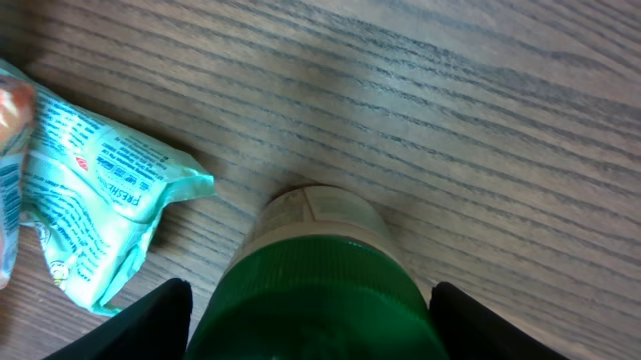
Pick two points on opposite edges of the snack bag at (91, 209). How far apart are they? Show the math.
Actual size: about 6.6 cm
Endpoints: (57, 283), (129, 128)
Size in the image = sqrt((129 - 57)^2 + (283 - 128)^2) = 171 px
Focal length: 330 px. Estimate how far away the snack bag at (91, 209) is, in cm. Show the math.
Depth = focal length * actual size / size in the image = 330 * 6.6 / 171 = 12.7 cm
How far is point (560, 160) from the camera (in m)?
0.145
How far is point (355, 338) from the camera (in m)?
0.067
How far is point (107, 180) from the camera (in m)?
0.116
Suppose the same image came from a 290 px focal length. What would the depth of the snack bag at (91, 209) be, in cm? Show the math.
Depth = focal length * actual size / size in the image = 290 * 6.6 / 171 = 11.2 cm
